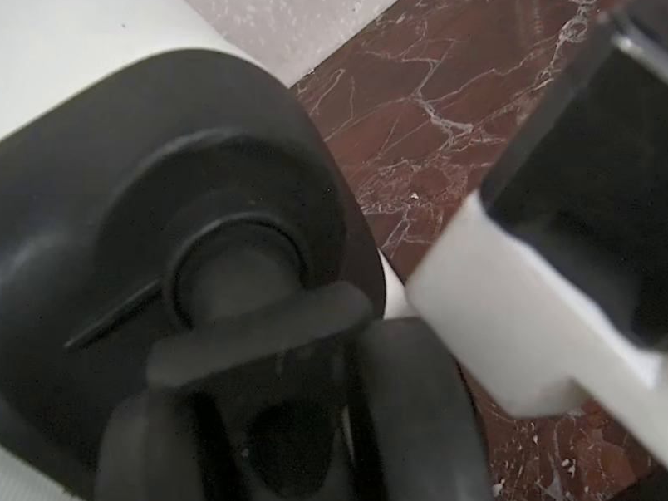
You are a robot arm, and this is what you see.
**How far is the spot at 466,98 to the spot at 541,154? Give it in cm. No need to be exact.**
Just about 41 centimetres.

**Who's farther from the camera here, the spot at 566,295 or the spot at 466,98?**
I'd go with the spot at 466,98.

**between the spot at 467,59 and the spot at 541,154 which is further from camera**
The spot at 467,59, I'd say.

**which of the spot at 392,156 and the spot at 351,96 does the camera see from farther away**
The spot at 351,96, by depth.

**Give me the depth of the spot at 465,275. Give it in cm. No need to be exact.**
Roughly 8 centimetres from the viewpoint.

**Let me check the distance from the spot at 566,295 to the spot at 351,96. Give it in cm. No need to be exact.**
Around 47 centimetres.

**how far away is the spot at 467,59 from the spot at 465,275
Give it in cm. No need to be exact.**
Roughly 45 centimetres in a straight line.

